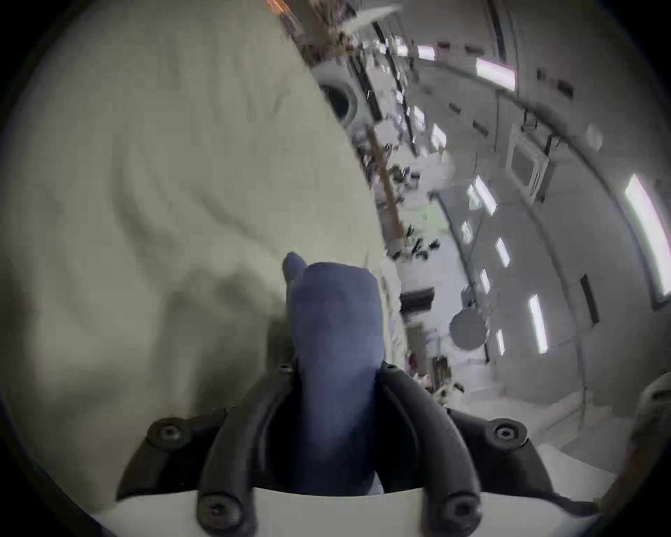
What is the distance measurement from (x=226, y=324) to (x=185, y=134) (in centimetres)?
14.3

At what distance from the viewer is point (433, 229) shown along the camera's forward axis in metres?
4.905

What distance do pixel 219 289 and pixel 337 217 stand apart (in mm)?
328

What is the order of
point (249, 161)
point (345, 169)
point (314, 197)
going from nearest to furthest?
point (249, 161)
point (314, 197)
point (345, 169)

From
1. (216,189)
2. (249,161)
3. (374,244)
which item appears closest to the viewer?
(216,189)

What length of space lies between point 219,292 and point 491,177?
8.887m

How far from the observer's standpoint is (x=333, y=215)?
39.4cm

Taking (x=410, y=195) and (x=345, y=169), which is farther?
(x=410, y=195)

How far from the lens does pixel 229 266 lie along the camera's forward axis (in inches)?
5.33

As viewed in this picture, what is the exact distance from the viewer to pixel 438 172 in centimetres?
593.0

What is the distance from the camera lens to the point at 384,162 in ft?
5.116

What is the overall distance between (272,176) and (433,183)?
777.0cm

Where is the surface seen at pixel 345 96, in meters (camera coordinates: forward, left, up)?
(1.055, -0.067, 1.212)

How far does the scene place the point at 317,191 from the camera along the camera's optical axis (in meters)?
0.330

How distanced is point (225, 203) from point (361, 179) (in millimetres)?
924

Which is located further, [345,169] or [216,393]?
[345,169]

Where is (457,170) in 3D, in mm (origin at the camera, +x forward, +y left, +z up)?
(5721, -4379, 3545)

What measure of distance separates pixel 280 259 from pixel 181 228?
111mm

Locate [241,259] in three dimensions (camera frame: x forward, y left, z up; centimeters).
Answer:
(14.9, 7.6, 0.8)

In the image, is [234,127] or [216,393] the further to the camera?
[234,127]

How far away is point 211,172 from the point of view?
12.2cm

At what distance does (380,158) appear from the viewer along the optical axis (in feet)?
4.989

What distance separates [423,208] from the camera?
5.351 m
